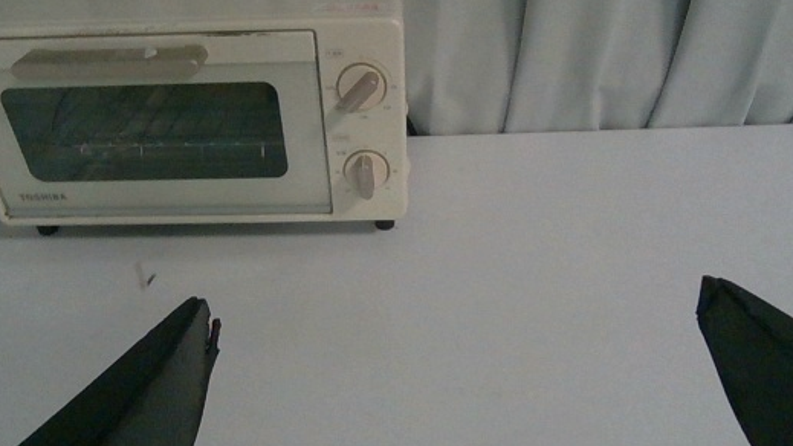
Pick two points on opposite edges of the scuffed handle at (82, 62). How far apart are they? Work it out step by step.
Actual span ≈ 12.7 cm
Opposite edges: (17, 62), (203, 62)
Apparent span = 203 - 17 = 186 px
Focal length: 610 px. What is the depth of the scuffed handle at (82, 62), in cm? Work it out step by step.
Distance = focal length · actual span / apparent span = 610 · 12.7 / 186 = 41.7 cm
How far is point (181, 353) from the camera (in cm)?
8.7
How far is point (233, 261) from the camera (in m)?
0.506
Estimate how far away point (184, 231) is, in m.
0.543
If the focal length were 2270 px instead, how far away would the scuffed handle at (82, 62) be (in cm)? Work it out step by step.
Distance = focal length · actual span / apparent span = 2270 · 12.7 / 186 = 155.0 cm
